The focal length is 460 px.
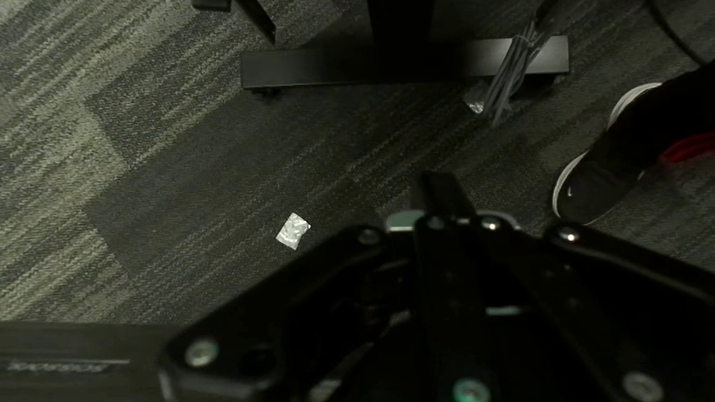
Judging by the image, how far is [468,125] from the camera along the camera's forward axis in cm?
91.0

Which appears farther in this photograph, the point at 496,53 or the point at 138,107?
the point at 138,107

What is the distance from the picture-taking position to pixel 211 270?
98.0cm

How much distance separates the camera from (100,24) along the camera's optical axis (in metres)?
0.985

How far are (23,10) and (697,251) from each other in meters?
1.477

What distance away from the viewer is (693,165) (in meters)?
0.867

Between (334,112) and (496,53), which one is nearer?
(496,53)

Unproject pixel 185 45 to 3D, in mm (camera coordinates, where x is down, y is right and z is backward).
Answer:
(-328, -361, -968)

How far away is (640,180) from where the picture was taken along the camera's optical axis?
87.7 cm

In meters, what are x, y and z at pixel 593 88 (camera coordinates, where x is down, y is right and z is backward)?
(-0.223, 0.466, -0.882)

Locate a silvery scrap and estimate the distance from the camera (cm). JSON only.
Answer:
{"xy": [293, 231], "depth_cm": 95.8}

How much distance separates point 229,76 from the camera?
37.81 inches

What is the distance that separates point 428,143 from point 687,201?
51.4 cm

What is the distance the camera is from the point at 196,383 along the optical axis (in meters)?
0.082

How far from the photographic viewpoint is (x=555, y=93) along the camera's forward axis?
89.0 centimetres

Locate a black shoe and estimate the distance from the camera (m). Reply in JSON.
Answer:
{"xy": [601, 184], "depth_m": 0.838}

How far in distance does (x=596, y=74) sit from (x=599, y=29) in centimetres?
8.8

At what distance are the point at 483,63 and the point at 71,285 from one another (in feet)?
3.191
